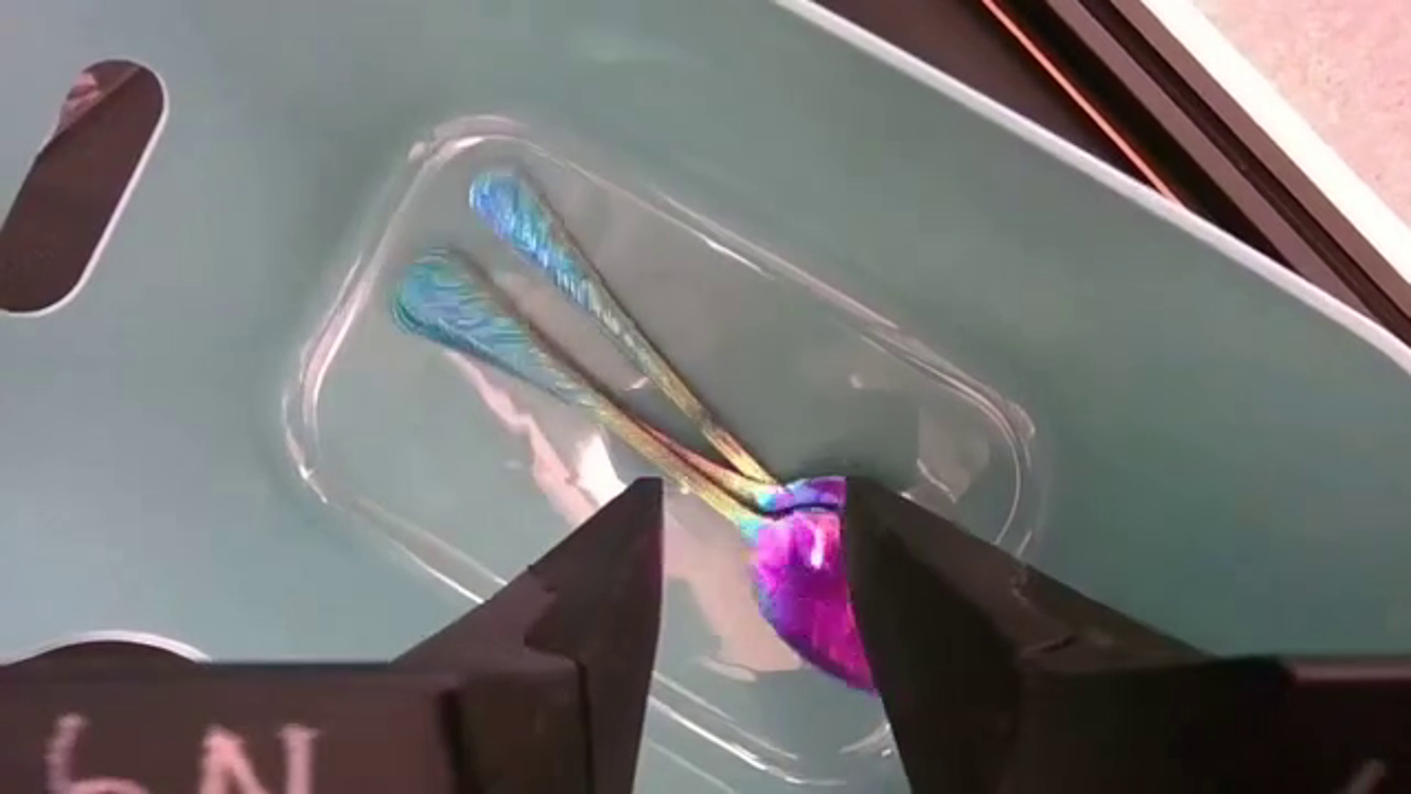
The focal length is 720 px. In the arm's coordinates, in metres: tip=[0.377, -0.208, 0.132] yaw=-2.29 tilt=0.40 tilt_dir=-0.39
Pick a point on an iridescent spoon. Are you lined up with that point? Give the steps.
Iridescent spoon: at (453, 307)
Spot straight below the gripper: (786, 454)
Gap right in the picture ≈ -0.110 m
Gap up in the picture ≈ 0.048 m
Picture right, in the arm's axes = (cos(yaw), sin(yaw)) = (cos(-2.29), sin(-2.29)) = (-0.659, -0.752)
Picture up, in the arm's axes = (-sin(yaw), cos(yaw)) = (0.752, -0.659)
Move = gap right × picture right + gap up × picture up = -0.110 × (-0.659, -0.752) + 0.048 × (0.752, -0.659) = (0.109, 0.051) m
Target = tip + move = (0.377, -0.208) + (0.109, 0.051) = (0.486, -0.157) m
Distance to move = √(0.109² + 0.051²) = 0.120 m
Lined up (within 0.02 m)? 0.120 ≥ 0.02, so no
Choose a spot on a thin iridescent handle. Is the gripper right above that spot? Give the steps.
Thin iridescent handle: at (512, 208)
Spot straight below the gripper: (786, 454)
Gap right in the picture ≈ -0.088 m
Gap up in the picture ≈ 0.080 m
Picture right, in the arm's axes = (cos(yaw), sin(yaw)) = (cos(-2.29), sin(-2.29)) = (-0.659, -0.752)
Picture up, in the arm's axes = (-sin(yaw), cos(yaw)) = (0.752, -0.659)
Move = gap right × picture right + gap up × picture up = -0.088 × (-0.659, -0.752) + 0.080 × (0.752, -0.659) = (0.118, 0.013) m
Target = tip + move = (0.377, -0.208) + (0.118, 0.013) = (0.495, -0.195) m
Distance to move = √(0.118² + 0.013²) = 0.119 m
Lined up (within 0.02 m)? 0.119 ≥ 0.02, so no
